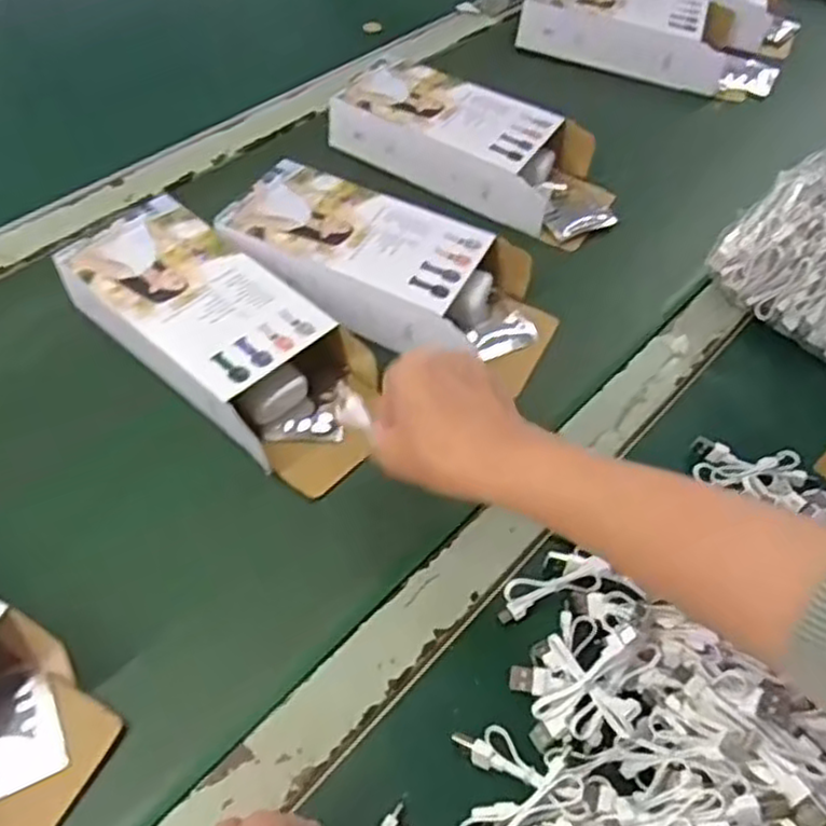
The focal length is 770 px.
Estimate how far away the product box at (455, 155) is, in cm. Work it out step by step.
Opposite edges: (329, 101), (616, 219)
Real span: about 28.2 cm
Apparent span = sqrt((616 - 329)^2 + (219 - 101)^2) = 310 px
Distance from the camera = focal length * real span / apparent span = 770 * 28.2 / 310 = 70.0 cm
